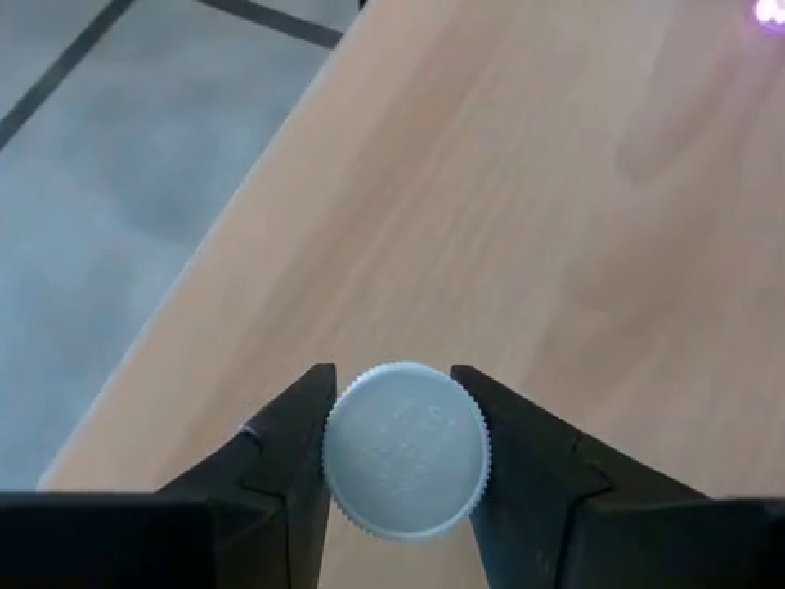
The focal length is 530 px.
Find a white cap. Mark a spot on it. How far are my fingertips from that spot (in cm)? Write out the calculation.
Where the fingertips would meet: at (403, 391), depth ≈ 11.0 cm
White cap: at (406, 450), depth ≈ 7.7 cm
Forward = object depth - fingertip depth = 7.7 - 11.0 = -3.3 cm
Right of the fingertips ≈ -0.3 cm
Down from the fingertips ≈ 0.3 cm
Straight-line distance = √(forward² + right² + down²) = √((-3.3)² + (-0.3)² + 0.3²) = 3.3 cm
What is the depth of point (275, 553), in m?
0.052
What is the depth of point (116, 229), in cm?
135.8
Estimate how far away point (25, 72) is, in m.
1.564
